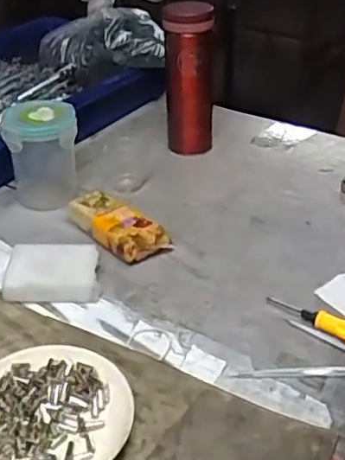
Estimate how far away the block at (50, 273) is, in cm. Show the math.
Edges: (4, 273), (96, 273)
True size ≈ 8.6 cm
Size in pixels = 96 - 4 = 92 px
Focal length ≈ 610 px
Distance from the camera = focal length · true size / size in pixels = 610 · 8.6 / 92 = 57.0 cm
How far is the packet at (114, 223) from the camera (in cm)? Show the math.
Edges: (74, 199), (157, 253)
True size ≈ 10.2 cm
Size in pixels = √((157 - 74)² + (253 - 199)²) = 99 px
Distance from the camera = focal length · true size / size in pixels = 610 · 10.2 / 99 = 62.8 cm
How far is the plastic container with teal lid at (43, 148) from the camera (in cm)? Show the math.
Edges: (38, 100), (38, 210)
True size ≈ 12.3 cm
Size in pixels = 210 - 100 = 110 px
Distance from the camera = focal length · true size / size in pixels = 610 · 12.3 / 110 = 68.2 cm
